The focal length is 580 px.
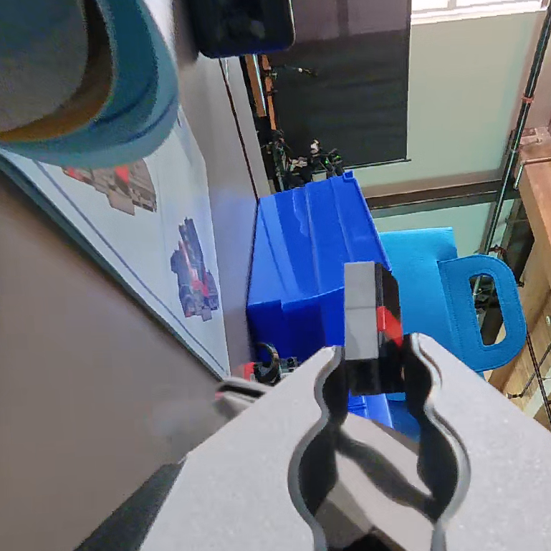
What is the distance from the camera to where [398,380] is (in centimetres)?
14.0

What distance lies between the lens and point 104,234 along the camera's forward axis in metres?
0.162

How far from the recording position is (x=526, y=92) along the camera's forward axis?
462.8 cm

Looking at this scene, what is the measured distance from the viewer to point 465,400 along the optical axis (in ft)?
0.334

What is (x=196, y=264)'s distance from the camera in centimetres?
27.0

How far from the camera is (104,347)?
149 millimetres

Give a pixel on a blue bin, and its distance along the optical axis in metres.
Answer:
[310,271], 0.434 metres

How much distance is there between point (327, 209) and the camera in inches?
21.88
